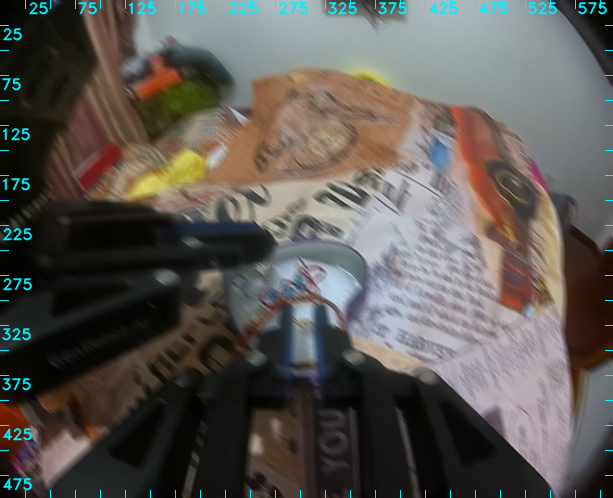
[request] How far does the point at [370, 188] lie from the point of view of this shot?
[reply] around 0.253 metres
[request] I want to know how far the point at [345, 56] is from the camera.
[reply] around 0.902 metres
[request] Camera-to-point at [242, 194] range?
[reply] around 0.272 metres
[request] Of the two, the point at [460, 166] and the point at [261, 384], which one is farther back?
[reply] the point at [460, 166]
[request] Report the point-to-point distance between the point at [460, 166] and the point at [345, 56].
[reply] around 1.019 metres
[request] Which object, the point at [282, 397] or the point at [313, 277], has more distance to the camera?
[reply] the point at [313, 277]
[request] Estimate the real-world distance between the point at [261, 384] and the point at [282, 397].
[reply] around 0.008 metres
